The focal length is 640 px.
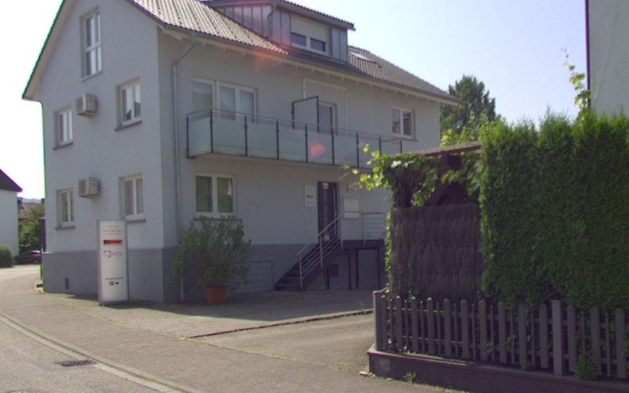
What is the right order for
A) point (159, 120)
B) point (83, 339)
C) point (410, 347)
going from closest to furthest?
point (410, 347), point (83, 339), point (159, 120)

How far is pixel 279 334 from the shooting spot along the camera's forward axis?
11.5 meters

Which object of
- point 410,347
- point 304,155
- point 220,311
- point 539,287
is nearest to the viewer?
point 539,287

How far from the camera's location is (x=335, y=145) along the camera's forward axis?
2092 cm

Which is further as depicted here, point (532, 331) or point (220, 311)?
point (220, 311)

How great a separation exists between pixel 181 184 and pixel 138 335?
6.89 meters

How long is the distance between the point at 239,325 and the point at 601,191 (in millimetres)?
9031

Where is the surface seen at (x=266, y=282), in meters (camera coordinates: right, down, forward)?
(-1.49, 2.64, 20.20)

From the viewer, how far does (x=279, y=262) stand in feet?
67.5

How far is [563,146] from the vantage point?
5605 millimetres

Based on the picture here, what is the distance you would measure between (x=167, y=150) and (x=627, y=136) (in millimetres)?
14632

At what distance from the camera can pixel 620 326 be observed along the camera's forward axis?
204 inches

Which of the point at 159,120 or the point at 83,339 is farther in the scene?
the point at 159,120

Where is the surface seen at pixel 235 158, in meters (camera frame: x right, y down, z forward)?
(-2.21, -1.04, 18.65)

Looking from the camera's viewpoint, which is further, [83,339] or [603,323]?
[83,339]

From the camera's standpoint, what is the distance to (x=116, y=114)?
20.1 metres

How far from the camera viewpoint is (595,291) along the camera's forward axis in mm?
5380

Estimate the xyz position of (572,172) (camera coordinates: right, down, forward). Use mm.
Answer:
(2262, -203, 5535)

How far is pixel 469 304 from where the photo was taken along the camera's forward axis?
6.33 metres

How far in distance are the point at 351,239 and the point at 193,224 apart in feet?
21.7

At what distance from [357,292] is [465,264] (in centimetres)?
1533

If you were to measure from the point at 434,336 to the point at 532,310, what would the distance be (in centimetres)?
116

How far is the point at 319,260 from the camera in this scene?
21781 mm
